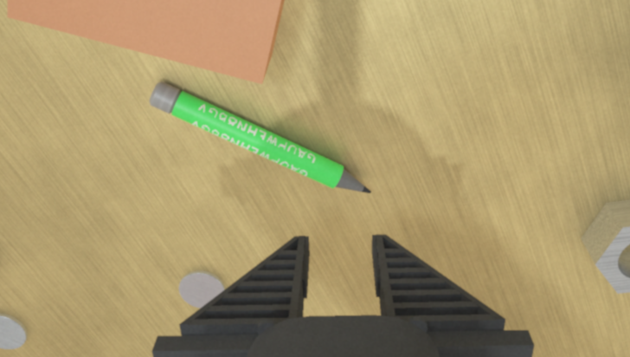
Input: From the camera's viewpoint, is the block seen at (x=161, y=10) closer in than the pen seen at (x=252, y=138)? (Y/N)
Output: Y
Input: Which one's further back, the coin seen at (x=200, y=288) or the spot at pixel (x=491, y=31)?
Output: The coin seen at (x=200, y=288)
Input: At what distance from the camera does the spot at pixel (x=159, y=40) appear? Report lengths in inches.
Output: 7.1 inches
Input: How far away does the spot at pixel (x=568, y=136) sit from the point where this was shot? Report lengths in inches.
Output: 8.6 inches
